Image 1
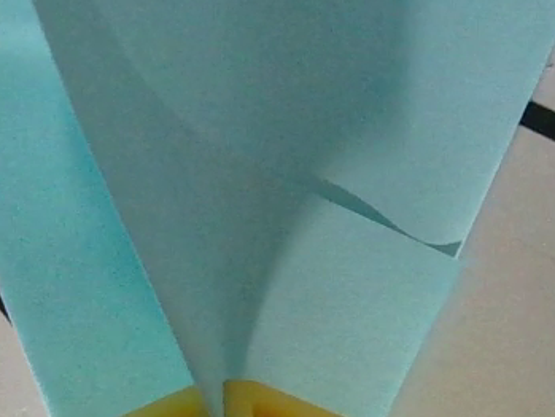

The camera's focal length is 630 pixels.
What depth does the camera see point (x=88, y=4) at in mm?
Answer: 109 millimetres
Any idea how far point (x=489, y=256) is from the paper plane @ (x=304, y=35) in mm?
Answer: 48 millimetres
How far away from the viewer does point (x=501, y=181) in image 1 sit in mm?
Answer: 101 millimetres
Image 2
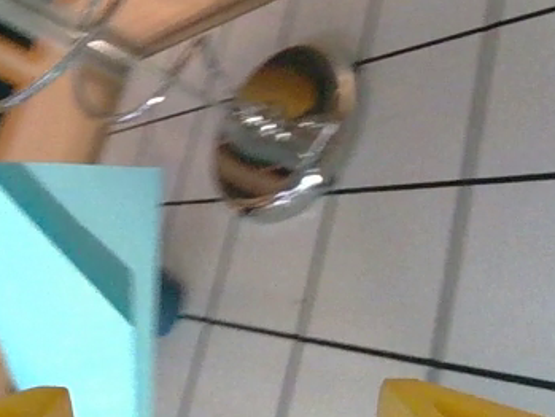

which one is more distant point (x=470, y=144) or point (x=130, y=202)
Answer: point (x=470, y=144)
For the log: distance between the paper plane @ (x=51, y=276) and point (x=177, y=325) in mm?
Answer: 306 millimetres
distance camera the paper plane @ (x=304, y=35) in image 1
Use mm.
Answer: 112 millimetres
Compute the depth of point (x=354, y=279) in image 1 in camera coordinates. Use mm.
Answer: 107 millimetres
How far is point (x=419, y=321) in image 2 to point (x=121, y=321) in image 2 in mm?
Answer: 191 millimetres
